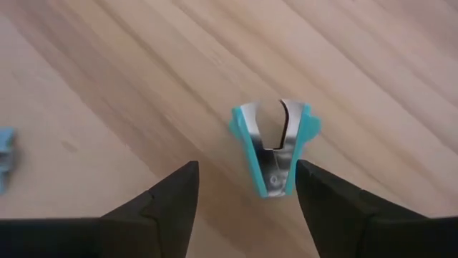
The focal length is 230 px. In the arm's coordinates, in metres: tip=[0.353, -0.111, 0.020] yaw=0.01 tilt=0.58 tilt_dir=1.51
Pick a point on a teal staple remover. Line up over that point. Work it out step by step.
Teal staple remover: pixel (273, 161)
Spot straight below the gripper: (241, 172)
Gap right in the picture: about 0.017 m
Gap up in the picture: about 0.006 m
Picture right, in the arm's axes = (cos(yaw), sin(yaw)) = (cos(0.01), sin(0.01)) = (1.000, 0.010)
Picture up, in the arm's axes = (-sin(yaw), cos(yaw)) = (-0.010, 1.000)
Move = gap right * picture right + gap up * picture up = 0.017 * (1.000, 0.010) + 0.006 * (-0.010, 1.000) = (0.017, 0.006) m
Goal = tip + move = (0.353, -0.111) + (0.017, 0.006) = (0.370, -0.105) m
Length of the move = sqrt(0.017^2 + 0.006^2) = 0.018 m
Already lined up (within 0.02 m)? 0.018 < 0.02, so yes
